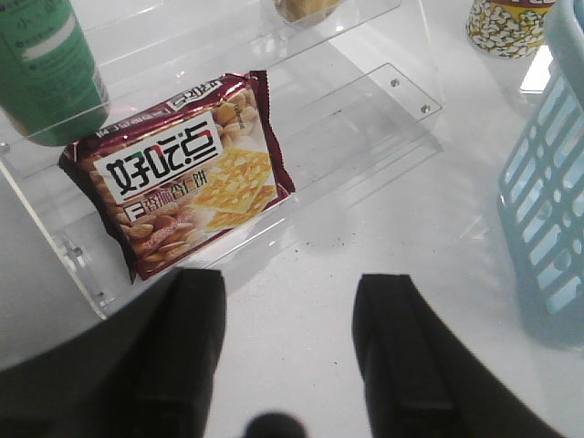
<question>please estimate depth for the surface at column 108, row 193
I need it in inches.</question>
<answer>11 in.</answer>
<question>distance from camera to the surface at column 557, row 392? I need it in inches.</question>
<answer>13 in.</answer>
<question>Compute the depth of the surface at column 270, row 80 in camera coordinates. I need it in inches.</question>
<answer>19 in.</answer>
<question>How far is the surface at column 149, row 117 from where the picture was taken? I need it in inches.</question>
<answer>11 in.</answer>
<question>What's the z-distance of the surface at column 376, row 195 from the camera? I need it in inches.</question>
<answer>16 in.</answer>
